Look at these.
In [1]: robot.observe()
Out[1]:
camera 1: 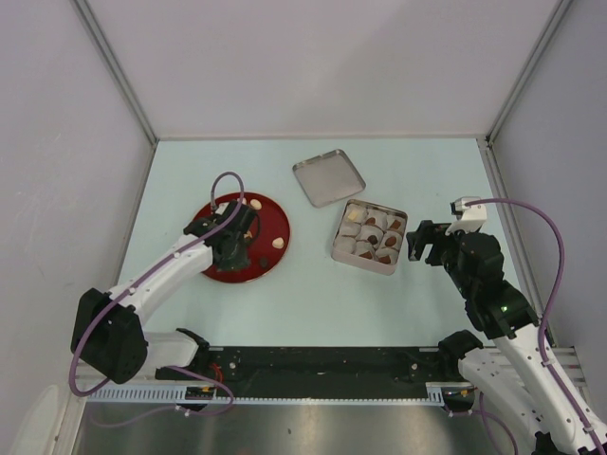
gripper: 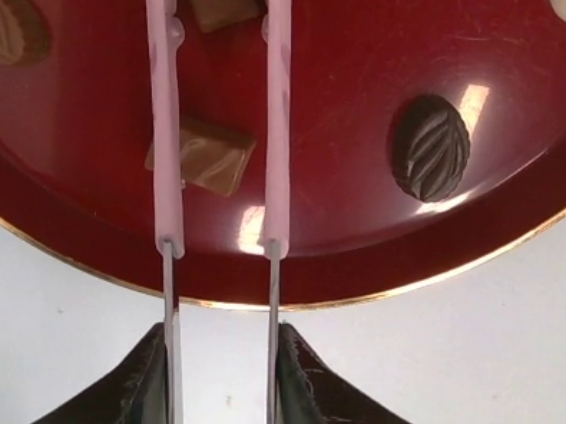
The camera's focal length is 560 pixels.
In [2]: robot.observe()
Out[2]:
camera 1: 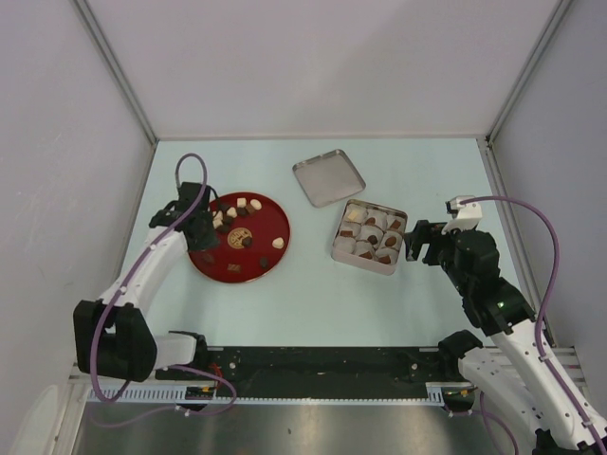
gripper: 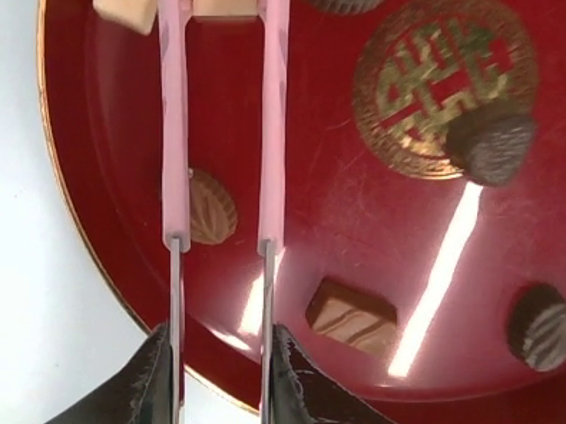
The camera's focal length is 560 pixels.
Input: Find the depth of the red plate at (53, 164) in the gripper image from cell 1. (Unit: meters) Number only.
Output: 0.206
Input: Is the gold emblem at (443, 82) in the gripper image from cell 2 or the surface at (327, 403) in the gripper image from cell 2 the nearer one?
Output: surface at (327, 403) in the gripper image from cell 2
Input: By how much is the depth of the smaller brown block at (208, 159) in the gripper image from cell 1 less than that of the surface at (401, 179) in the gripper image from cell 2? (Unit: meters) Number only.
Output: 0.043
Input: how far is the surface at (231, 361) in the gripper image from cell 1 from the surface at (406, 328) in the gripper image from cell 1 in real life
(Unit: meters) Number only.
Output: 0.076
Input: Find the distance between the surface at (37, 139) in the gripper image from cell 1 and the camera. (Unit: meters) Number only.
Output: 0.203
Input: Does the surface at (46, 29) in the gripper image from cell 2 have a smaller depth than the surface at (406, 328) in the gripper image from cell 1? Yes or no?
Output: Yes.
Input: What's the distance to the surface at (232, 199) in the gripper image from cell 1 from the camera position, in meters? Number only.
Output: 0.213
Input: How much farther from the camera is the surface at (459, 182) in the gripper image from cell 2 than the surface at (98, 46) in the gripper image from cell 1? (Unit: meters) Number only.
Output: 0.042
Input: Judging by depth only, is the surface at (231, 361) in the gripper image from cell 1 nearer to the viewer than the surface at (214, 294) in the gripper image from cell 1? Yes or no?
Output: No.
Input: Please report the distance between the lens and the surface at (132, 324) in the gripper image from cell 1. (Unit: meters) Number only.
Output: 0.233
